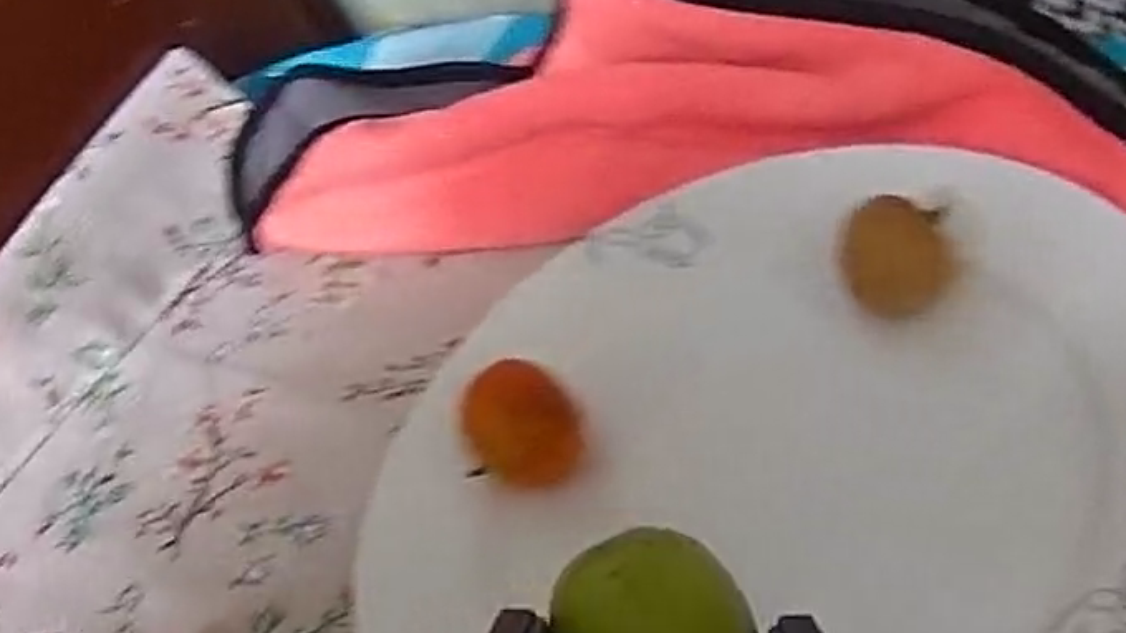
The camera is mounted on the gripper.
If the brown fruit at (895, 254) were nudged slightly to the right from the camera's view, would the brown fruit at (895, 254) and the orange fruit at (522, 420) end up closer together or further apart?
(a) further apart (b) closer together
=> a
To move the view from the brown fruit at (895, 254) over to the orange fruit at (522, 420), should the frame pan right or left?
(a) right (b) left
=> b
